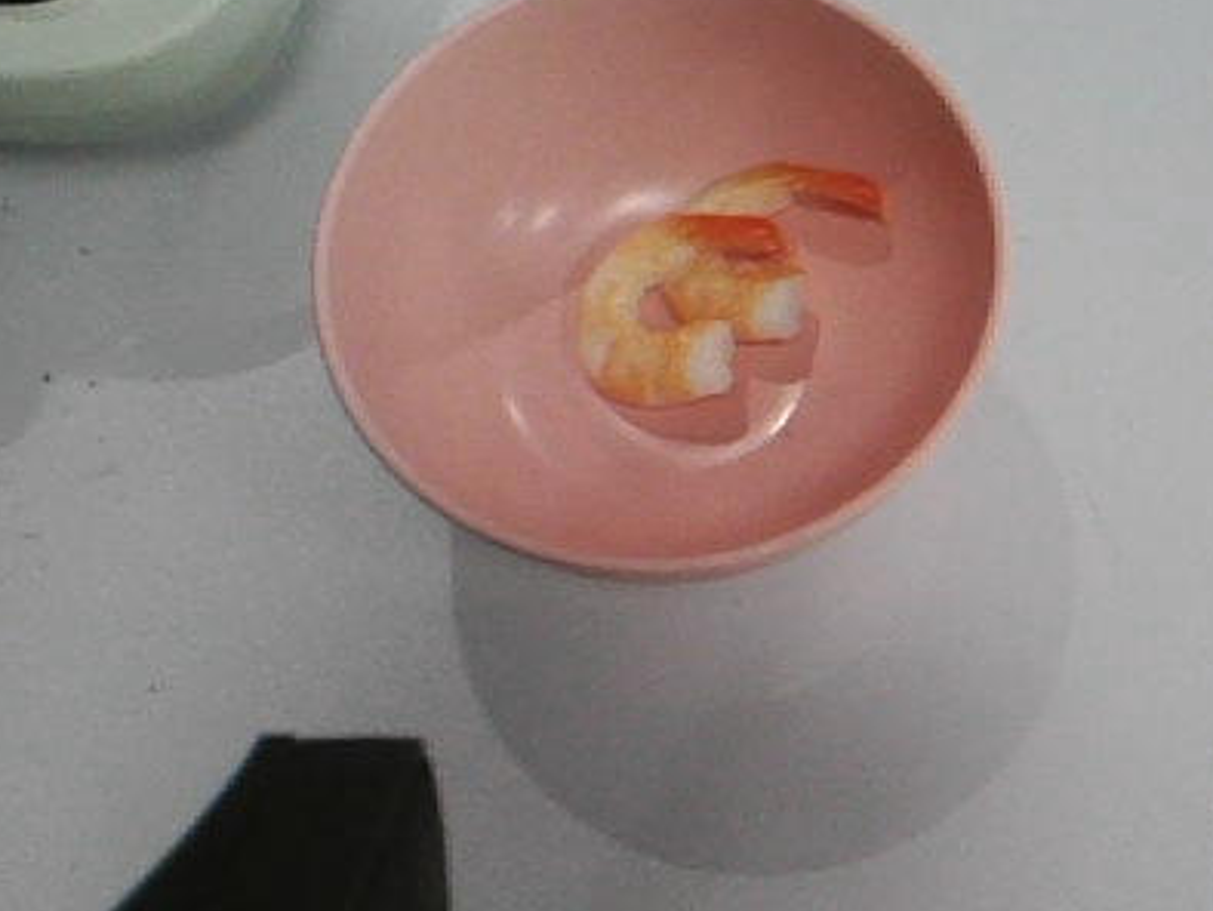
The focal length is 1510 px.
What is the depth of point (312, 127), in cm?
37.4
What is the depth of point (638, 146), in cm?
34.3
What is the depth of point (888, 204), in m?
0.333
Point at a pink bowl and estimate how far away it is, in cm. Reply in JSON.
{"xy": [555, 121], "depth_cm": 33.2}
